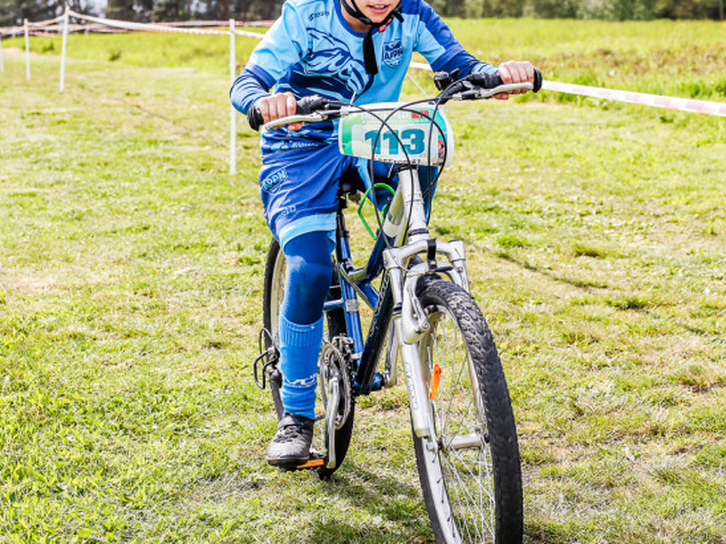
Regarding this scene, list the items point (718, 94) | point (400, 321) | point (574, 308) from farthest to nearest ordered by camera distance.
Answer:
1. point (718, 94)
2. point (574, 308)
3. point (400, 321)

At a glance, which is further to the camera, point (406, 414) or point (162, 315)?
point (162, 315)

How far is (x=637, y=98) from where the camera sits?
24.1 ft

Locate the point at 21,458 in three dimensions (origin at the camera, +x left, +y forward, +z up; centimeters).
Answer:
(143, 409, -79)

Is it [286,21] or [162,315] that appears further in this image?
[162,315]

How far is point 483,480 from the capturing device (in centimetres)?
285

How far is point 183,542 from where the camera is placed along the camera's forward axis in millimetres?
3423

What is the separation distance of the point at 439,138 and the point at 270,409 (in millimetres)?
2034

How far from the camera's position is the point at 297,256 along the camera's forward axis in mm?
3509

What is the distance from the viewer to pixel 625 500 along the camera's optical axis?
3.57 meters

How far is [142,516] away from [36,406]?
1265mm

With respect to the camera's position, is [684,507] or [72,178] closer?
[684,507]

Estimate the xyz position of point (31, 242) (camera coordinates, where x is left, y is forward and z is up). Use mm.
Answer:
(2685, 7887, 242)

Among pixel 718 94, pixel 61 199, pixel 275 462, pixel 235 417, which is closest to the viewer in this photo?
pixel 275 462

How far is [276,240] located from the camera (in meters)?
3.93

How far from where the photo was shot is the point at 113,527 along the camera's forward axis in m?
3.53

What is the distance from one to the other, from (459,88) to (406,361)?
93cm

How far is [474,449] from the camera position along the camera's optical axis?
285 cm

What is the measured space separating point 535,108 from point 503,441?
13266 mm

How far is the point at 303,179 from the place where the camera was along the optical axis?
3.46 m

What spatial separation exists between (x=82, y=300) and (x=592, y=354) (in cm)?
336

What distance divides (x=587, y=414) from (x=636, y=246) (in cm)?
336

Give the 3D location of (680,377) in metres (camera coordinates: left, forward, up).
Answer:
(-1.67, 4.80, -0.56)
